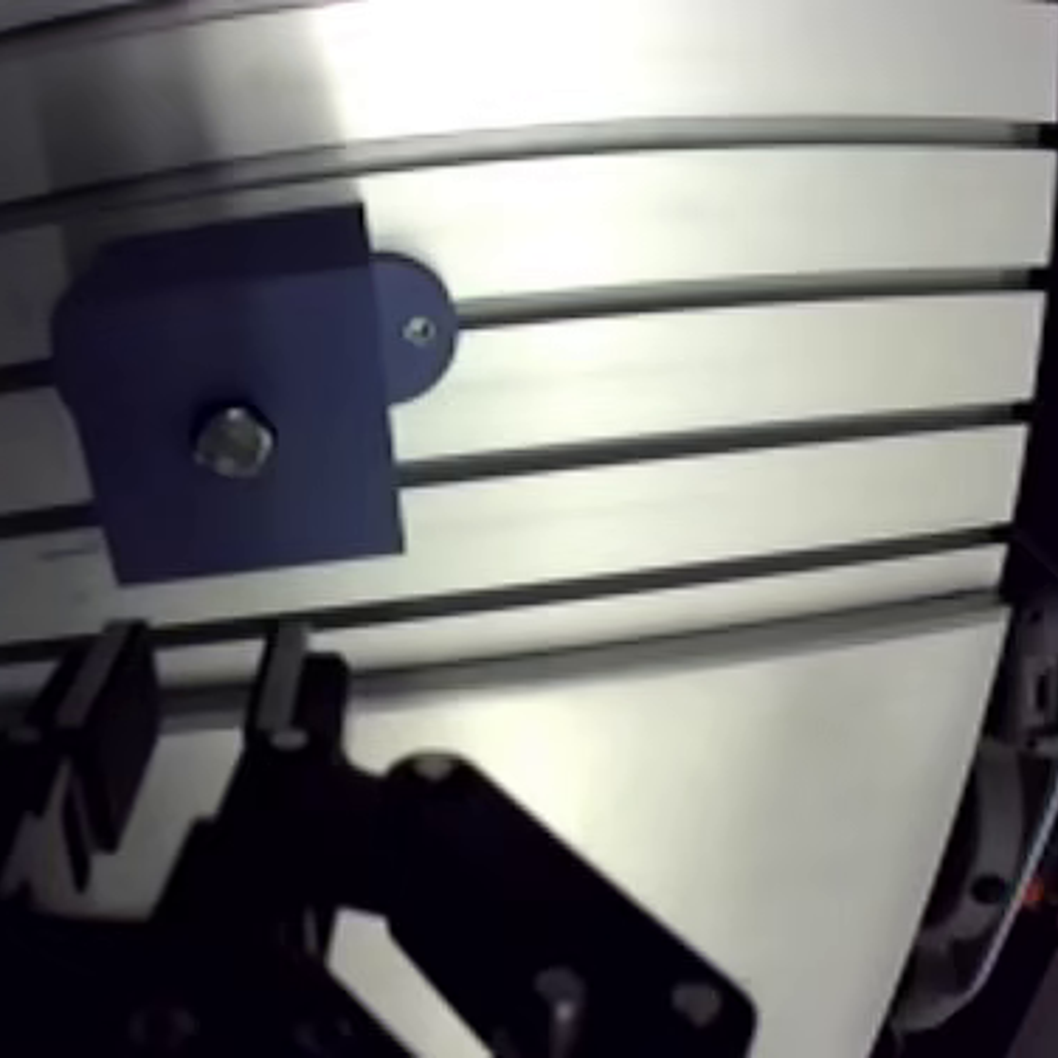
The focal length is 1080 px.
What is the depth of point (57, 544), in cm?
34.1
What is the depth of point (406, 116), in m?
0.280
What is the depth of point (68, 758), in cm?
13.5
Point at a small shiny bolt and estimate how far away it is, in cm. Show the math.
Position in the image: (232, 448)
Endpoints: (204, 426), (269, 459)
Size in pixels = √((269 - 204)² + (459 - 426)²) = 73 px
Actual size ≈ 1.7 cm
Depth = focal length · actual size / size in pixels = 1080 · 1.7 / 73 = 25.2 cm
